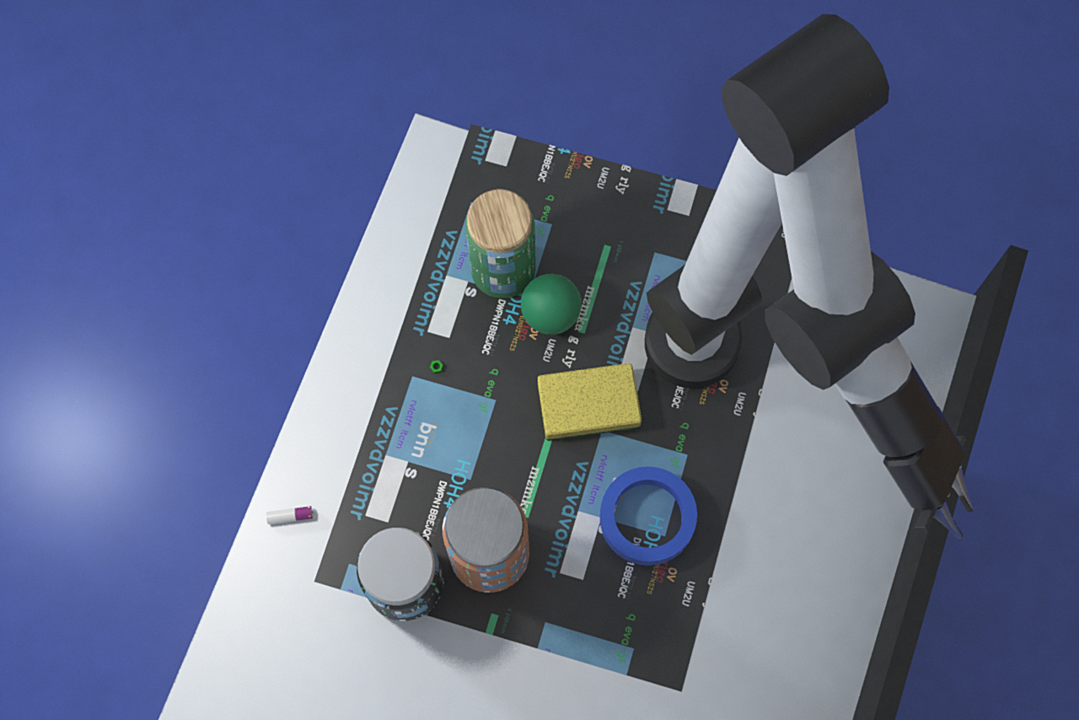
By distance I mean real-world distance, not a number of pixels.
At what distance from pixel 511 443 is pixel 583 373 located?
113mm

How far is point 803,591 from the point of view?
172.5cm

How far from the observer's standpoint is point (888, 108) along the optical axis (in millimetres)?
2736

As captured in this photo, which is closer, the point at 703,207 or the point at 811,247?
the point at 811,247

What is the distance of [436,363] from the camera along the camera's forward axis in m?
1.804

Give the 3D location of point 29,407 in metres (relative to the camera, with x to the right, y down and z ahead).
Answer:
(-0.832, 0.078, 2.578)

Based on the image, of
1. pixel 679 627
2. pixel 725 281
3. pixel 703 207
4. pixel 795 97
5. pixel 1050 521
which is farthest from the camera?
pixel 1050 521

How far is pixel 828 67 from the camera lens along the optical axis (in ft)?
3.683

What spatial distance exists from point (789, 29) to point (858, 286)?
1638 mm

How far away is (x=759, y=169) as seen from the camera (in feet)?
4.063

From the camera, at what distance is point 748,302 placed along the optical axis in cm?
164.4

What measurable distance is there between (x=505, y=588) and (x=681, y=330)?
34.3cm

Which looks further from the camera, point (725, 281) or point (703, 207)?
point (703, 207)

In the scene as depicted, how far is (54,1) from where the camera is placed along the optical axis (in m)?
2.809

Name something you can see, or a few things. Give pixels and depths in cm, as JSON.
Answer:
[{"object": "ball", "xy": [550, 303], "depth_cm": 175.7}, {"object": "battery", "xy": [289, 515], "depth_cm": 174.0}]

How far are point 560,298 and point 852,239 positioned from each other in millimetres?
587

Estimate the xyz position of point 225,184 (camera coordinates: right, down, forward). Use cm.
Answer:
(-53.6, -30.0, 269.8)

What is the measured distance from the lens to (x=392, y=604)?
1.624m
